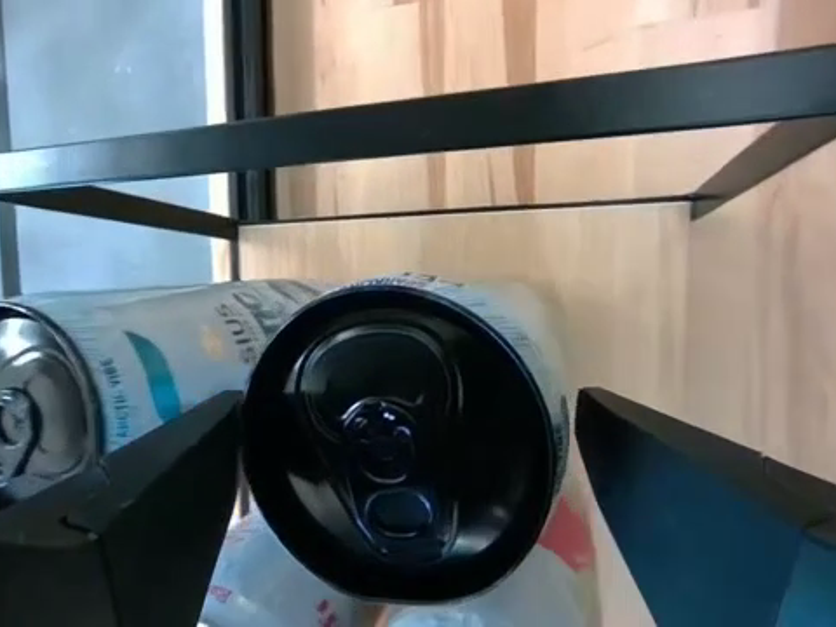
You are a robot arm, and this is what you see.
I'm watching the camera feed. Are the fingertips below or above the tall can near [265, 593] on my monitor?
The fingertips appear above the tall can near [265, 593] in the picture.
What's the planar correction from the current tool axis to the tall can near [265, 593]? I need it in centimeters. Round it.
Shift 4 cm to the left and 7 cm down.
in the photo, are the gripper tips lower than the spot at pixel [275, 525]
No.
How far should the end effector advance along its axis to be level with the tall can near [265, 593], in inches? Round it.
1 in along the approach axis.
